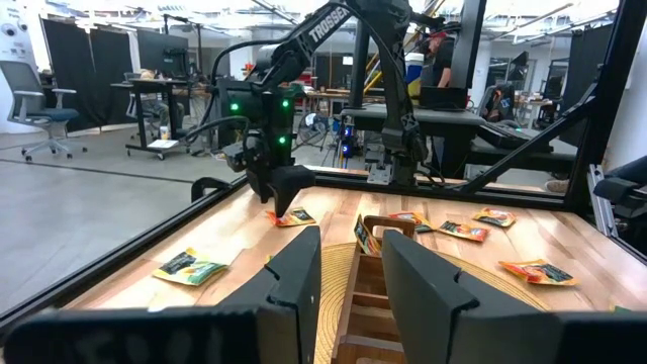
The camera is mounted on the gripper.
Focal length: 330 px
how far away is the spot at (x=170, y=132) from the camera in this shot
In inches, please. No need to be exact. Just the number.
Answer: 154
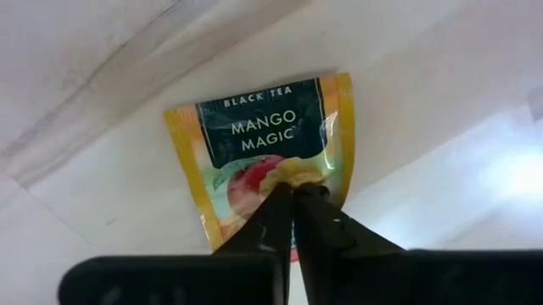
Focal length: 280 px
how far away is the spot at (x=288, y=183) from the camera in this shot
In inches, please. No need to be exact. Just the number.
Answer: 4
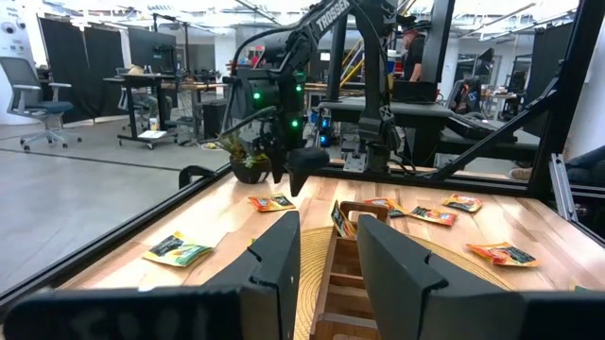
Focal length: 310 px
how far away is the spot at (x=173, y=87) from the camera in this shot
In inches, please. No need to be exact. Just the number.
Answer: 159
